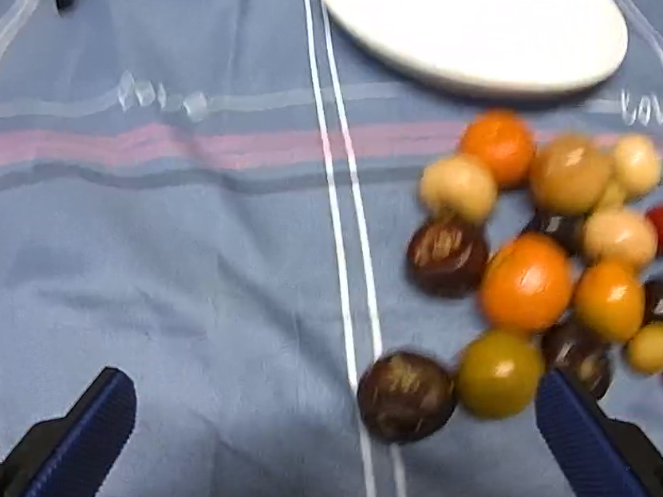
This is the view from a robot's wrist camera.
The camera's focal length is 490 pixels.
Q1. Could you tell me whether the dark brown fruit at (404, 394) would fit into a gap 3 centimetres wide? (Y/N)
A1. N.

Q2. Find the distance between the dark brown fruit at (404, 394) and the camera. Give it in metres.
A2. Approx. 0.196 metres.

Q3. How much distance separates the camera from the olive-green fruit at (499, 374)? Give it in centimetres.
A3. Approx. 19.0 centimetres.

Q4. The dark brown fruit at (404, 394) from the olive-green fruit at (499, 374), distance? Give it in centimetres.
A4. Approx. 4.1 centimetres.

